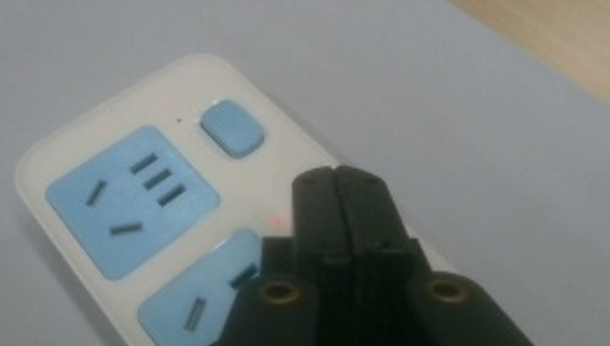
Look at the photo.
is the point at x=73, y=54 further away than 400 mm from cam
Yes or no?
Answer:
no
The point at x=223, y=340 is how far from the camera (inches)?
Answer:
2.4 in from the camera.
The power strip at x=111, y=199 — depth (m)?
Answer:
About 0.130 m.
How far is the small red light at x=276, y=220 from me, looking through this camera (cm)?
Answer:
13.2 cm, roughly.
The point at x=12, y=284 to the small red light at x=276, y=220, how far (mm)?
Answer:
Straight line: 83 mm.
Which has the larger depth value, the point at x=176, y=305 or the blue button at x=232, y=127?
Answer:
The blue button at x=232, y=127 lies farther out.
